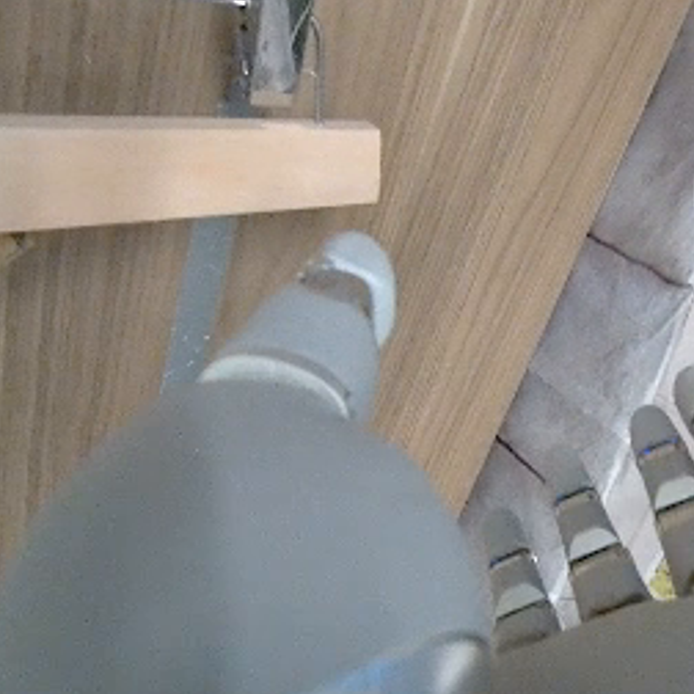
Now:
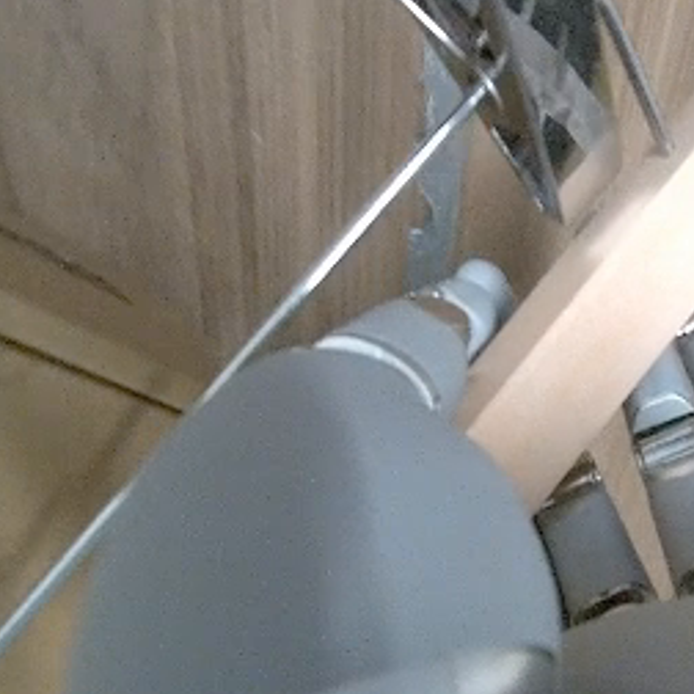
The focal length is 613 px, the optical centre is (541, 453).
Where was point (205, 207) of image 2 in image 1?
[35, 92]
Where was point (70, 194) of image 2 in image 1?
out of view
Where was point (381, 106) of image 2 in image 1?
[193, 67]
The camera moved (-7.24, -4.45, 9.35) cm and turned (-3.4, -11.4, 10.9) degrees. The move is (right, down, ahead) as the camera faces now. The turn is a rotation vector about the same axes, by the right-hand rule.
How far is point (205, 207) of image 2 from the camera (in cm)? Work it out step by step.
Same point in image 1: (35, 92)
Lens distortion: small, but non-square pixels can throw off triangulation
Depth by eye ≈ 16.2 cm
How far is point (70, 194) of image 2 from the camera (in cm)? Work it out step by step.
Same point in image 1: out of view, so can't triangulate
Depth by eye ≈ 14.4 cm
